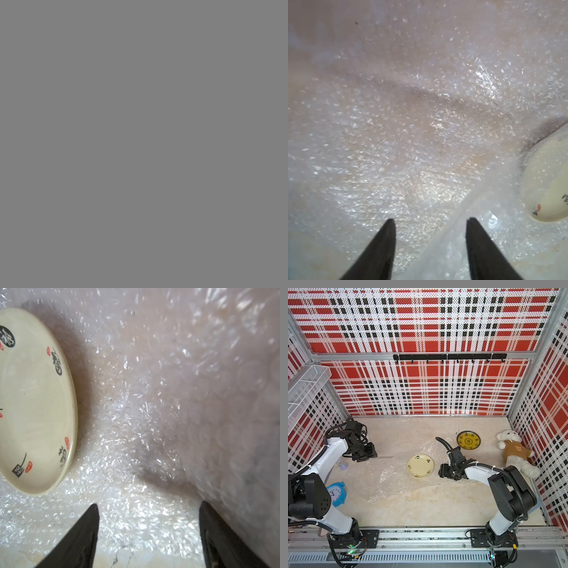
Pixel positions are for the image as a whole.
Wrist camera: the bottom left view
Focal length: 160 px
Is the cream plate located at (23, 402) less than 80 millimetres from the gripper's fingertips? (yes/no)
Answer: No
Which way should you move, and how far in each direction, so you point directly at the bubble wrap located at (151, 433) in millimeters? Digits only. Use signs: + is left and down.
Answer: [-3, -36]
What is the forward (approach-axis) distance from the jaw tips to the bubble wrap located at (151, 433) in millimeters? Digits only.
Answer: 30
